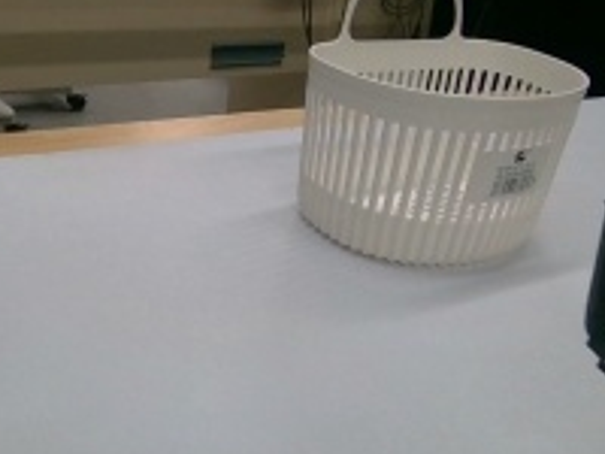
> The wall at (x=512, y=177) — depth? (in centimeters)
35.8 cm
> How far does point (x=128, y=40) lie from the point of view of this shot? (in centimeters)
149.2 cm
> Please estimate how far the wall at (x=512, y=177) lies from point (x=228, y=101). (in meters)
1.852 m
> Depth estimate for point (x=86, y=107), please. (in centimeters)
216.0 cm
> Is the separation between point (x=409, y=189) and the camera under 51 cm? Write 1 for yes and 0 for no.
1
